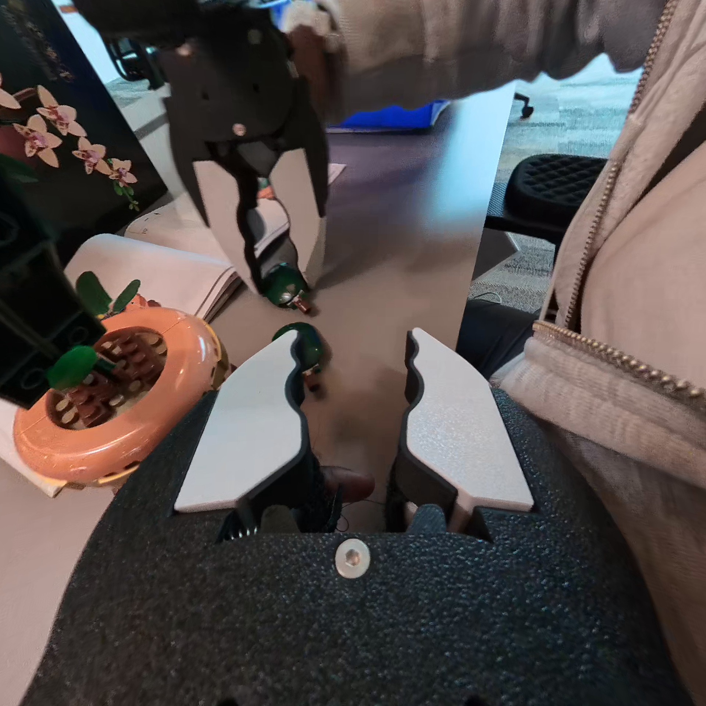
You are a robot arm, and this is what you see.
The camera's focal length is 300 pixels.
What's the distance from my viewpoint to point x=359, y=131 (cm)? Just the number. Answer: 40.0
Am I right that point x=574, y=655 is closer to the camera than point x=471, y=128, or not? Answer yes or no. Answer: Yes
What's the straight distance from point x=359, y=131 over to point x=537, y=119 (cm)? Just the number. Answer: 220.0
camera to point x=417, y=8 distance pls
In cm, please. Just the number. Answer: 18.7
